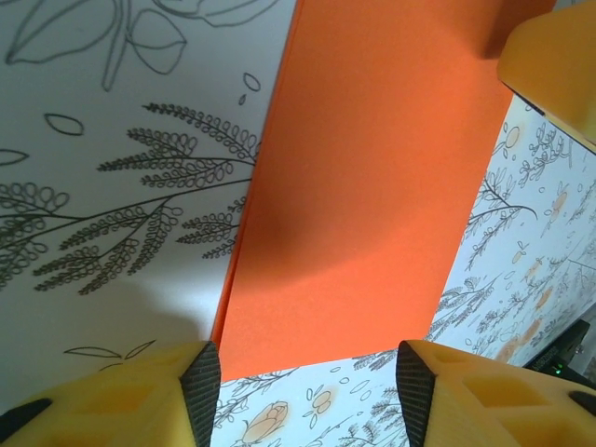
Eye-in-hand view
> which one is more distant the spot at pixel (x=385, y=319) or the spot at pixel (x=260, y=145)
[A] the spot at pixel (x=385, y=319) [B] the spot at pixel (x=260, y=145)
[A]
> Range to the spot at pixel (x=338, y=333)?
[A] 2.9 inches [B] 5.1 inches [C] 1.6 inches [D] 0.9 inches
[B]
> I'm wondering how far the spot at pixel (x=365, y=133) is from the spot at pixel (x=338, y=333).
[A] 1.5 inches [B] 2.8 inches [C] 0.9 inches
[B]
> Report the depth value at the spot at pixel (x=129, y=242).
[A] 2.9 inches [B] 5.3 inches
[A]
